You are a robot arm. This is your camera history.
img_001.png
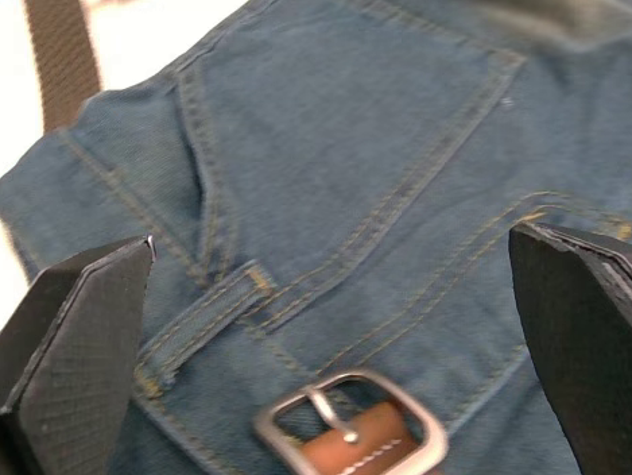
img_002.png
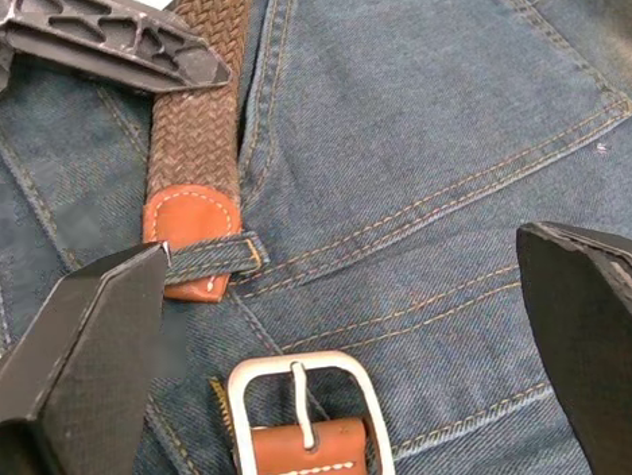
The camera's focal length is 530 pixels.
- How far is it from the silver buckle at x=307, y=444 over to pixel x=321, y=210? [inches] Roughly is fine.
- Roughly 3 inches
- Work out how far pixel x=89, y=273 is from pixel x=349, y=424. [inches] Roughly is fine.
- Roughly 4 inches
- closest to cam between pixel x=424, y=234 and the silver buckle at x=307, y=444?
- The silver buckle at x=307, y=444
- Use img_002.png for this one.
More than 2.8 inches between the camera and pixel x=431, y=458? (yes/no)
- Yes
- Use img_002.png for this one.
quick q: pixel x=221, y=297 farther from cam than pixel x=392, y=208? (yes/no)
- No
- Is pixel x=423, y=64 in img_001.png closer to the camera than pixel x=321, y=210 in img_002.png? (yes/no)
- No
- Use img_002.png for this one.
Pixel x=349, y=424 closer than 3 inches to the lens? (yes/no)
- No
